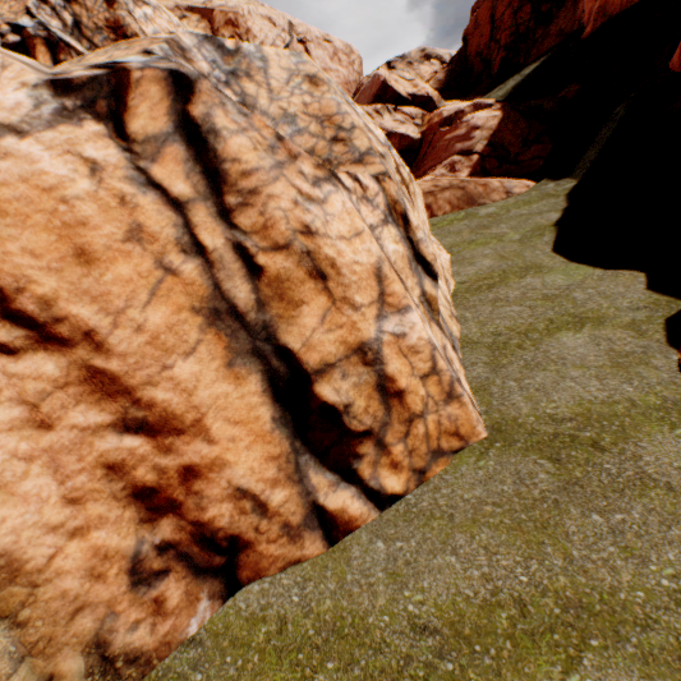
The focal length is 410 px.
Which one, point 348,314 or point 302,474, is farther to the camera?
point 348,314

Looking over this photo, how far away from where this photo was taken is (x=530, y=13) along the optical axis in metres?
41.5

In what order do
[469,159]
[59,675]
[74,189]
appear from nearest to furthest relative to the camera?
[59,675], [74,189], [469,159]

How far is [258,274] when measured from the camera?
20.0 feet

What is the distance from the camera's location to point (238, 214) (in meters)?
6.24

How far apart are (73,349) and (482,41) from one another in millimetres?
55291

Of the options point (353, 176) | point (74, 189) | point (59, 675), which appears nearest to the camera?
point (59, 675)

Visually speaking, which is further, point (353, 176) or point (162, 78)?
point (353, 176)

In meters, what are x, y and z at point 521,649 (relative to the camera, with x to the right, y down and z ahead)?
(2.06, 3.52, 4.55)

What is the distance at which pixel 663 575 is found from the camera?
497cm

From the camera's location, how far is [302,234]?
656 cm

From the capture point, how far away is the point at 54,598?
4.36 meters

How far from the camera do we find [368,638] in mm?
4873

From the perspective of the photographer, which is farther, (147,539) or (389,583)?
(389,583)

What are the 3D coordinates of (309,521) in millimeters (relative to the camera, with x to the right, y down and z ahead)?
(-463, 2710, 5899)

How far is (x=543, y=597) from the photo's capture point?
497cm

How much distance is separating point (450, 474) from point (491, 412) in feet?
5.47

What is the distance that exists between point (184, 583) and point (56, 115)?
655 centimetres

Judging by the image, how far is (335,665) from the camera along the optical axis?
185 inches

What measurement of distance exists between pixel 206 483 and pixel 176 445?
665 mm

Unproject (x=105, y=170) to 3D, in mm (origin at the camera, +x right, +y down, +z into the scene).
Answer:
(-3232, -2315, 5593)

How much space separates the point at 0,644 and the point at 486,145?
25357 millimetres

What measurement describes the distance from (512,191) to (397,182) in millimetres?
11523
